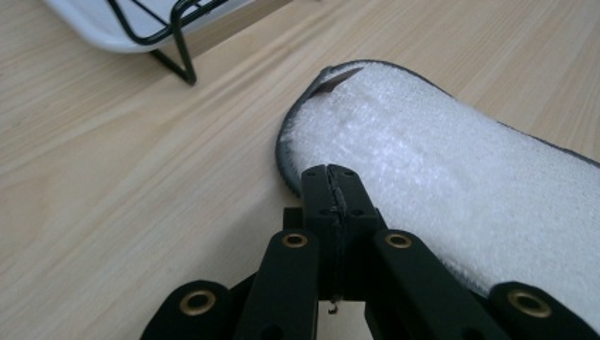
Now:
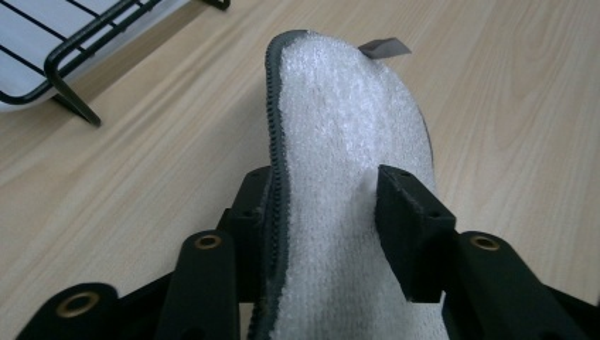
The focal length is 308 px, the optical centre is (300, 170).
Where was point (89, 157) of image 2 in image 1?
[181, 113]
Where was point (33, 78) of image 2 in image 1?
[154, 24]
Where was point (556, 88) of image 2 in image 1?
out of view
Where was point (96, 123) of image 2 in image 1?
[192, 82]
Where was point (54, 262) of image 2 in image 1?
[139, 205]
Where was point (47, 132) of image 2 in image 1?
[145, 84]
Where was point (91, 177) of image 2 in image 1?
[181, 131]
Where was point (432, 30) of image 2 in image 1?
[525, 44]
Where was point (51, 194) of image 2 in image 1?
[143, 141]
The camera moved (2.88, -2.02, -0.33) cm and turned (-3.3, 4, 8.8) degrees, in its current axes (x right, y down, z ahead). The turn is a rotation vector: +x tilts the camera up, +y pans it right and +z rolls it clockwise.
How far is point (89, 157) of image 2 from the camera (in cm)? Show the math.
In image 1: (181, 113)
Lens distortion: small
Corrected for the turn = (181, 113) rotated by (3.3, -4, -8.8) degrees = (145, 114)
Parallax in x = 145 − 89 = 56 px
Pixels from centre = 145 − 300 = -155 px
Depth = (focal length × move right − pixels from centre × move ahead) ÷ parallax = (308 × 2.88 − (-155) × (-0.33)) ÷ 56 = (887.04 − 51.15) ÷ 56 = 835.89 ÷ 56 = 14.9 cm
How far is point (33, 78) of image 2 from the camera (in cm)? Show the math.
In image 1: (154, 24)
Lens distortion: small
Corrected for the turn = (154, 24) rotated by (3.3, -4, -8.8) degrees = (98, 23)
Parallax in x = 98 − 33 = 65 px
Pixels from centre = 98 − 300 = -202 px
Depth = (focal length × move right − pixels from centre × move ahead) ÷ parallax = (308 × 2.88 − (-202) × (-0.33)) ÷ 65 = (887.04 − 66.66) ÷ 65 = 820.38 ÷ 65 = 12.6 cm
